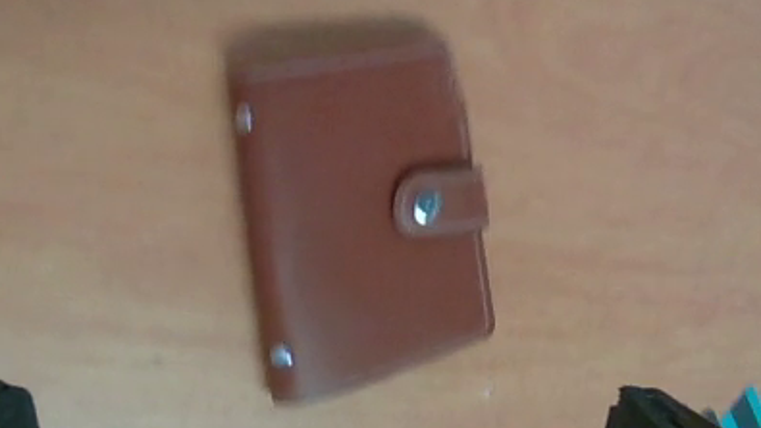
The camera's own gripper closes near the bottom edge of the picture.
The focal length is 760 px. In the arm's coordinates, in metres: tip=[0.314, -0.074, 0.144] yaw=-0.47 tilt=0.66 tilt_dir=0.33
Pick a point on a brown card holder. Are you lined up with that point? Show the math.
Brown card holder: at (363, 187)
Going straight down, the gripper lands at: (98, 276)
Gap right in the picture ≈ 0.078 m
Gap up in the picture ≈ 0.025 m
Picture right, in the arm's axes = (cos(yaw), sin(yaw)) = (cos(-0.47), sin(-0.47)) = (0.892, -0.453)
Picture up, in the arm's axes = (-sin(yaw), cos(yaw)) = (0.453, 0.892)
Move = gap right × picture right + gap up × picture up = 0.078 × (0.892, -0.453) + 0.025 × (0.453, 0.892) = (0.081, -0.013) m
Goal = tip + move = (0.314, -0.074) + (0.081, -0.013) = (0.395, -0.087) m
Length of the move = √(0.081² + (-0.013)²) = 0.082 m
Lined up (within 0.02 m)? 0.082 ≥ 0.02, so no
